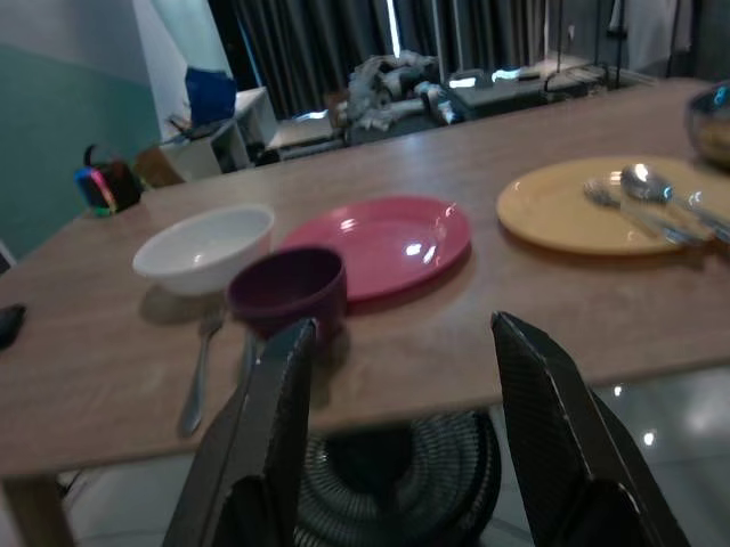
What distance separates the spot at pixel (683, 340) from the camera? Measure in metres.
The depth is 0.298 metres.
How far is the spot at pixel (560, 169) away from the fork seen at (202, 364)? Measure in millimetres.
About 431 millimetres apart.
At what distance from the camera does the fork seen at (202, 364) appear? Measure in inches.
Looks like 15.0 inches.
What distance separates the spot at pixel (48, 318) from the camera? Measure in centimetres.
Looks like 52.8 centimetres.
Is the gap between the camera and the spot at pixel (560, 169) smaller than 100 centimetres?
Yes
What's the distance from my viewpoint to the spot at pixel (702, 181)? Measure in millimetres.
Maybe 446 millimetres.
